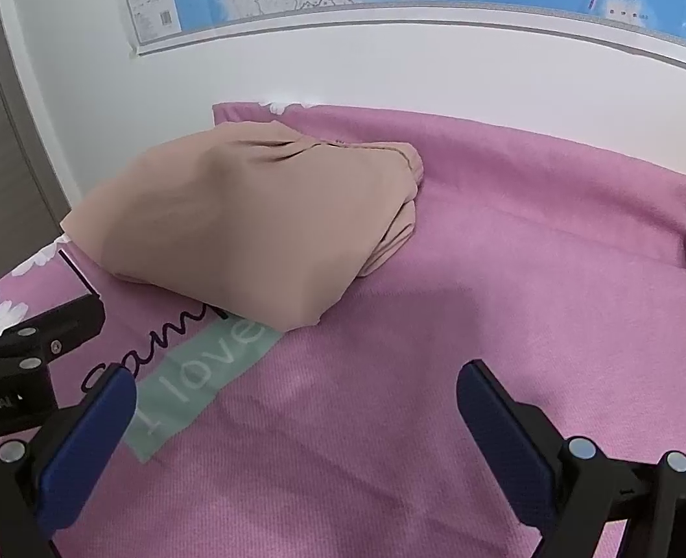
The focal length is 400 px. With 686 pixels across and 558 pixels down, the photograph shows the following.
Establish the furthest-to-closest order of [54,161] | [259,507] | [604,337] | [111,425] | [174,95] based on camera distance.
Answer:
1. [54,161]
2. [174,95]
3. [604,337]
4. [259,507]
5. [111,425]

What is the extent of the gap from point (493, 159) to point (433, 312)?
0.568 ft

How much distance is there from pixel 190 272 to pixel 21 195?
1.163 meters

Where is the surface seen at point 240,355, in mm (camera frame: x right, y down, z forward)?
(-56, 43, 212)

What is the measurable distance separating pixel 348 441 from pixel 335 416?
0.049 feet

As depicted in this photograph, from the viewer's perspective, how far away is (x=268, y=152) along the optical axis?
0.292 meters

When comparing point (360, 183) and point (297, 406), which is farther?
point (360, 183)

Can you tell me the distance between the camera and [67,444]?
0.213ft

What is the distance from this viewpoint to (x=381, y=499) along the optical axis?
142 mm

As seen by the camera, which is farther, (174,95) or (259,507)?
(174,95)

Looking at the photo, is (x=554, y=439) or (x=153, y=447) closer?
(x=554, y=439)

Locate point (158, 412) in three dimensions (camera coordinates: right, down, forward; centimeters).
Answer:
(-9.4, 7.1, 18.5)

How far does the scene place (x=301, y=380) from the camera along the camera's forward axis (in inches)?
7.73

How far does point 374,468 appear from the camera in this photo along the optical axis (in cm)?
15.5

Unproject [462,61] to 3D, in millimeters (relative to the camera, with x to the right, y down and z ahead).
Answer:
(110, -185, 300)

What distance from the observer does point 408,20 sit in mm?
298

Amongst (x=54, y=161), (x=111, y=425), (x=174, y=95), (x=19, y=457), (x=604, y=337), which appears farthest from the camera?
(x=54, y=161)

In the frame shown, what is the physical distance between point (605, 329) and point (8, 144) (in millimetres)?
1397

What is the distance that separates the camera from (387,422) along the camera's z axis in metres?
0.174

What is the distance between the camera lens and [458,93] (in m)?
0.323

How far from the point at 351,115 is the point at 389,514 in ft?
1.192

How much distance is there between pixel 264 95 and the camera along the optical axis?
44.9cm

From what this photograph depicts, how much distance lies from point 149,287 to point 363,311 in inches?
6.01
